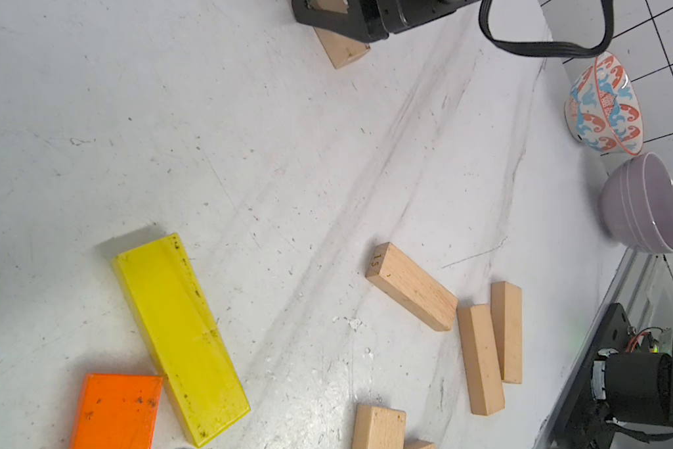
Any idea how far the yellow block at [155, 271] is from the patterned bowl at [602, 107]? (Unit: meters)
About 0.490 meters.
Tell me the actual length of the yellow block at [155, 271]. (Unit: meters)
About 0.088 meters.
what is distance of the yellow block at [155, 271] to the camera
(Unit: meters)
About 0.201 meters.
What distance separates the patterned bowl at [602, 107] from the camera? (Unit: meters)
About 0.498 meters.
